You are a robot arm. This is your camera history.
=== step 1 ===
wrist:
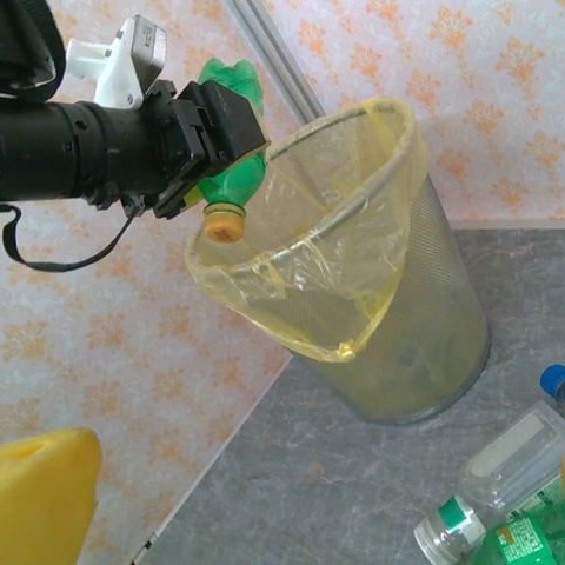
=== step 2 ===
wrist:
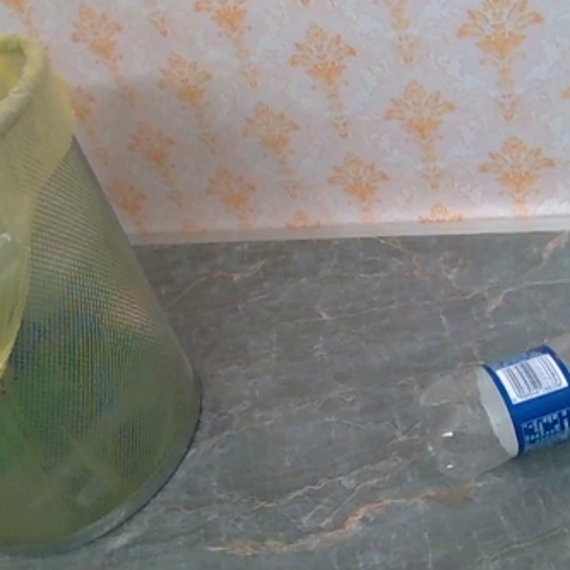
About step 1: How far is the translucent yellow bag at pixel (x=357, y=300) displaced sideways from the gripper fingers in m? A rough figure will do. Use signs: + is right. 0.02
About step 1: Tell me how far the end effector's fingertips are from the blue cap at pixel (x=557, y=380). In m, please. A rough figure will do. 0.40
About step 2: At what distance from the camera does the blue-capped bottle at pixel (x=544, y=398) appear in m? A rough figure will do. 0.38
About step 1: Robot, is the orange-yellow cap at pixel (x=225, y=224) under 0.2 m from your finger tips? nope
